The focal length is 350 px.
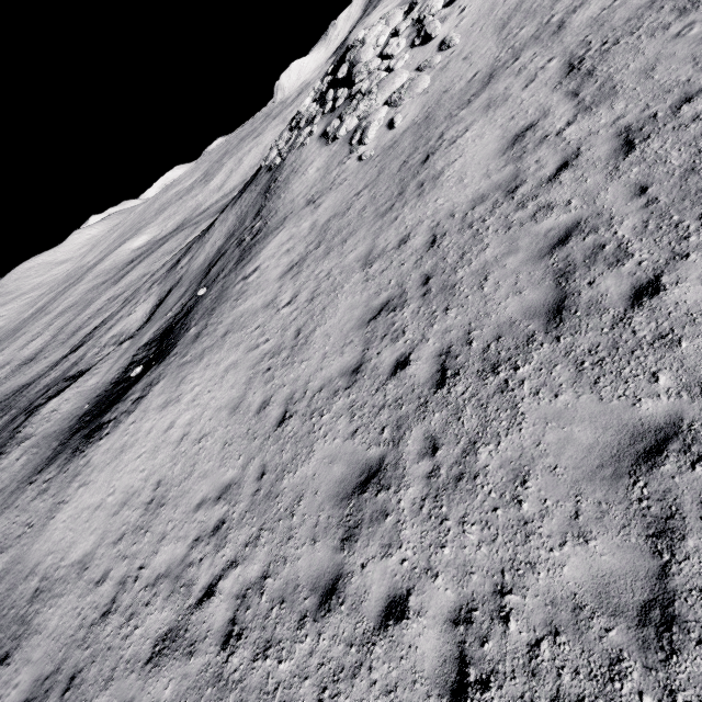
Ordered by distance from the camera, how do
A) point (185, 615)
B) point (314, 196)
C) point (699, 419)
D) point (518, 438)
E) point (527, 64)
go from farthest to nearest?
1. point (314, 196)
2. point (527, 64)
3. point (185, 615)
4. point (518, 438)
5. point (699, 419)

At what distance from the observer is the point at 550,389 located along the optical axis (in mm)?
5266

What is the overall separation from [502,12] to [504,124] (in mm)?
6897

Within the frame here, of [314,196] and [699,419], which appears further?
[314,196]

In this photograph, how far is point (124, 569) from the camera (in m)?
8.62

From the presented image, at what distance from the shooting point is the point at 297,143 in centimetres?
2105

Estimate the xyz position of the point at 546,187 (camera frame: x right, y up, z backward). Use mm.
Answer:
(4258, 3566, -7633)

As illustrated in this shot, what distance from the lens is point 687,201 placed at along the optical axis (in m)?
5.62

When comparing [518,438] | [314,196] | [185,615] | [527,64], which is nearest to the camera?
[518,438]

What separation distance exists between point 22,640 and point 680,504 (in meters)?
14.5

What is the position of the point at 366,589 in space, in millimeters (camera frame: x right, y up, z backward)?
(237, -3552, -5227)

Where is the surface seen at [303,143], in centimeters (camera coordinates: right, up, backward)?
(-274, 1195, -2017)

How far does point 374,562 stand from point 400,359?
12.3 ft

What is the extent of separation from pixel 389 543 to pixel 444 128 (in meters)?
12.3

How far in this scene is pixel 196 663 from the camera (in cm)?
616

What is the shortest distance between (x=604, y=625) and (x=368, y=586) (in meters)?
2.94

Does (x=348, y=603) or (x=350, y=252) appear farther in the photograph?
(x=350, y=252)

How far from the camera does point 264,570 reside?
643cm

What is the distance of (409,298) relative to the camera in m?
8.32

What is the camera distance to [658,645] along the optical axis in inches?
133

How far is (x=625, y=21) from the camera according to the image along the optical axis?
8.85m

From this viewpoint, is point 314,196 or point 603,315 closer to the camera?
point 603,315

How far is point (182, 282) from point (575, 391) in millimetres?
26196
